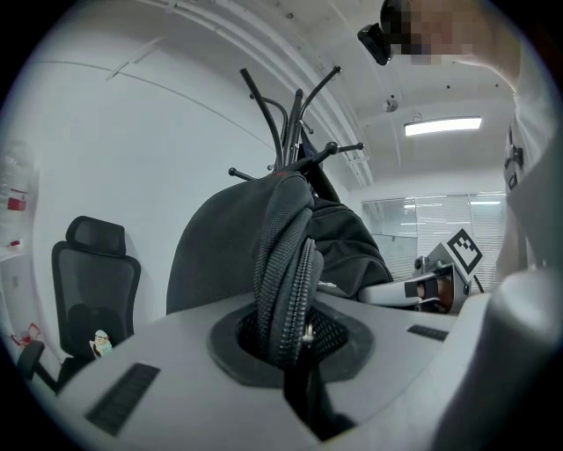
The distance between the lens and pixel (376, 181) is 238.1 centimeters.
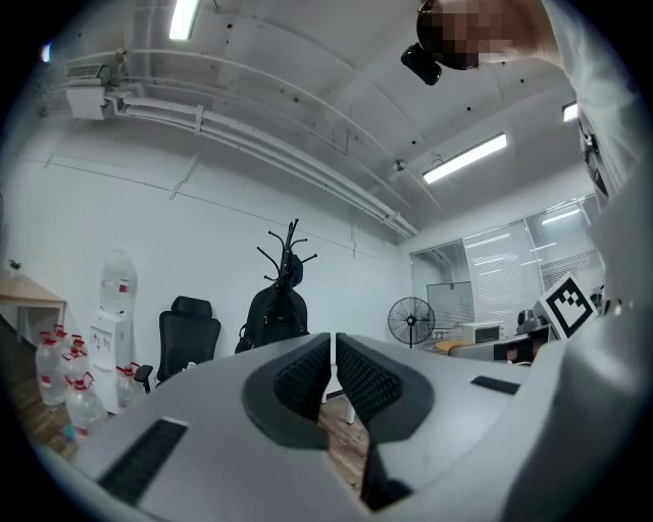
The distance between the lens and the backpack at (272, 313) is 70.2 centimeters.
